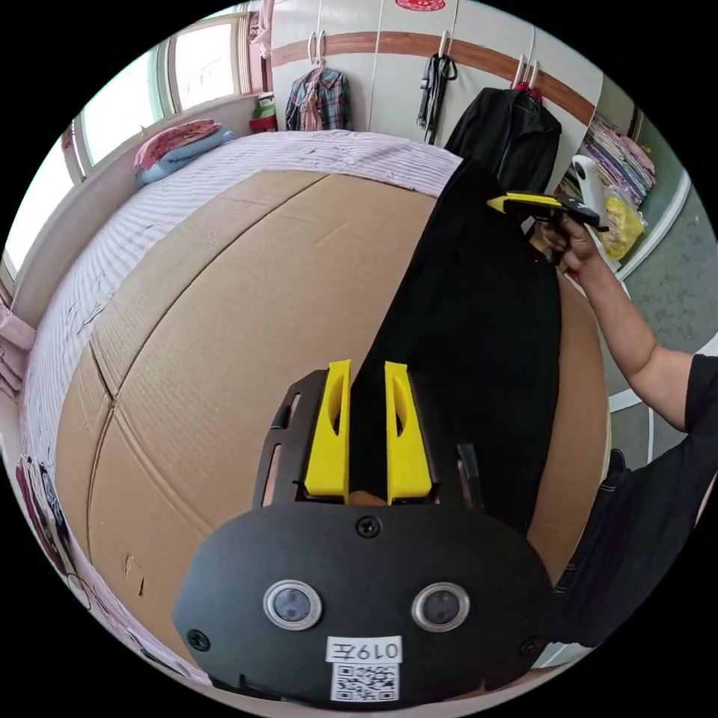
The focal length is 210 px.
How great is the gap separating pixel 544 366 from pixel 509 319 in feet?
0.370

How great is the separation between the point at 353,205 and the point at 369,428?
54.8 centimetres

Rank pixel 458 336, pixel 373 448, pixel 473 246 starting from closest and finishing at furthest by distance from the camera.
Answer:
pixel 373 448, pixel 458 336, pixel 473 246

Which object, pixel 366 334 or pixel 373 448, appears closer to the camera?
pixel 373 448

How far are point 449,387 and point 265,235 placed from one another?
1.663 ft

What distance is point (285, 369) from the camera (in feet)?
0.984

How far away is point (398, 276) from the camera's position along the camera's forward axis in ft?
1.215

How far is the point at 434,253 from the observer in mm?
379

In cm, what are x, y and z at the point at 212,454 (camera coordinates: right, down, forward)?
(-21.8, 13.0, 24.7)

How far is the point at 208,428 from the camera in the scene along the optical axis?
0.853 ft

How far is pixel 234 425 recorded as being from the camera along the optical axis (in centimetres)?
26.5

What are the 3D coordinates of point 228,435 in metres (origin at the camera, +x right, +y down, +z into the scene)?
(-0.191, 0.101, 0.259)

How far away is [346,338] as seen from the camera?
321 mm

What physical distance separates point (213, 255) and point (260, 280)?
191 mm

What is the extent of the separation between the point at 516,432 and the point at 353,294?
13.94 inches

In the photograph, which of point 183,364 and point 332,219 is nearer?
point 183,364

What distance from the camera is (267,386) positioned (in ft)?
0.949

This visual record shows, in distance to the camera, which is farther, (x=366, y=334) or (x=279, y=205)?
(x=279, y=205)

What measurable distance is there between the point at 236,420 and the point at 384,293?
1.029 ft

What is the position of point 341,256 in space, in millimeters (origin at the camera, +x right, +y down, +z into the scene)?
(-38, -217, 388)

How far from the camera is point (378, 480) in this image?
238 mm

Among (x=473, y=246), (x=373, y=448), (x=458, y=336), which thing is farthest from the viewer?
(x=473, y=246)

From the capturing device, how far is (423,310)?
0.327 meters
